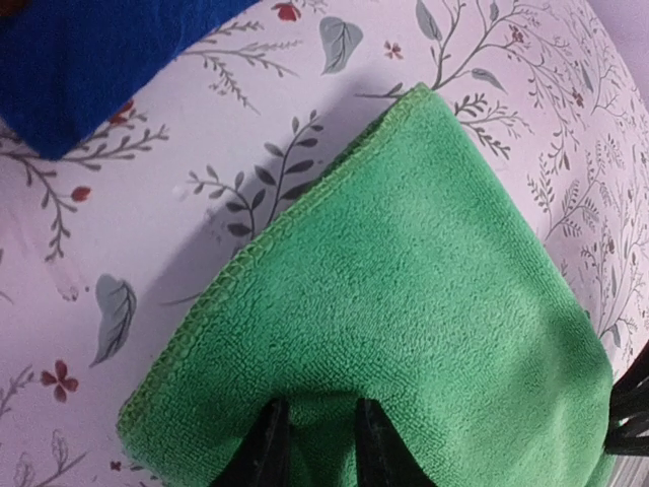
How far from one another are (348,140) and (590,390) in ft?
0.578

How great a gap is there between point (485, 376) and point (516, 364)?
1.9 cm

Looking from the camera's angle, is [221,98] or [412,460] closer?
[412,460]

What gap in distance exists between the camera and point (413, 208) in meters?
0.111

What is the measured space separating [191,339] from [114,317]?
2.7 cm

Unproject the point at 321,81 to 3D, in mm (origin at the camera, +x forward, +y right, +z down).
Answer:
(121, 0, -59)

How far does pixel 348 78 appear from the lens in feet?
0.412

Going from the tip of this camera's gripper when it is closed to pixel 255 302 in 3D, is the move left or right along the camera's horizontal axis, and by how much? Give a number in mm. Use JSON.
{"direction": "left", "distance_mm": 18}

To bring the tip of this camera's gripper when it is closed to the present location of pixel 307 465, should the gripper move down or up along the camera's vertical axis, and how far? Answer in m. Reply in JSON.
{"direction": "down", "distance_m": 0.017}

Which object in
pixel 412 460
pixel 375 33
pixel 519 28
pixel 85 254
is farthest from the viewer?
pixel 519 28

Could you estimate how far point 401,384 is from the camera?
0.329ft

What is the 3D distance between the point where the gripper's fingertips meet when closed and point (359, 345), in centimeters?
2.4

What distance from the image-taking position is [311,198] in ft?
0.323

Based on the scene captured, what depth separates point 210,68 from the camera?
10.7cm

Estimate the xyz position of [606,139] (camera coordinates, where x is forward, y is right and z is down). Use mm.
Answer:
(214, 240, -84)

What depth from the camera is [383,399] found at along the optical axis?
0.098 metres

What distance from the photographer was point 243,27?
113 millimetres

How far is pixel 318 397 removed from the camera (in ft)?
0.305

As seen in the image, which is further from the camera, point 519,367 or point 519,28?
point 519,28

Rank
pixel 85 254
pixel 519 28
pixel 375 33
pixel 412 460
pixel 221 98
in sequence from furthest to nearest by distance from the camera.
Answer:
pixel 519 28 → pixel 375 33 → pixel 221 98 → pixel 85 254 → pixel 412 460

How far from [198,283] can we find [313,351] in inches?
1.54

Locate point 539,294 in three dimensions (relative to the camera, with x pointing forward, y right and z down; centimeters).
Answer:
(12.5, 9.3, 2.4)

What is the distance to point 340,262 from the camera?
100mm

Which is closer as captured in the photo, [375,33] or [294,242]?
[294,242]

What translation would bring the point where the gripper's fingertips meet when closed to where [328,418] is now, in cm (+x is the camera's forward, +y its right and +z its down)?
(0.0, 0.2, 0.1)

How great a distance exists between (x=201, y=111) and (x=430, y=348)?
10.8 centimetres

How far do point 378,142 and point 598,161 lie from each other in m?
0.213
